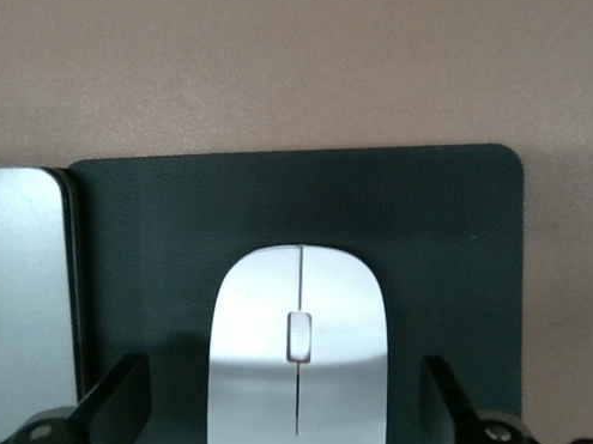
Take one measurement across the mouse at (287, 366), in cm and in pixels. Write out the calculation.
Actual size ≈ 5.8 cm
Edge pixels: (209, 366), (386, 366)
Apparent size = 386 − 209 = 177 px
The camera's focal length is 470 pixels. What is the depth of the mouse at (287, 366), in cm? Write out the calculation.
Depth = focal length × actual size / apparent size = 470 × 5.8 / 177 = 15.4 cm
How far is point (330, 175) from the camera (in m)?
0.163
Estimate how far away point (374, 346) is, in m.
0.154
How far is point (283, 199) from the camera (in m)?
0.163
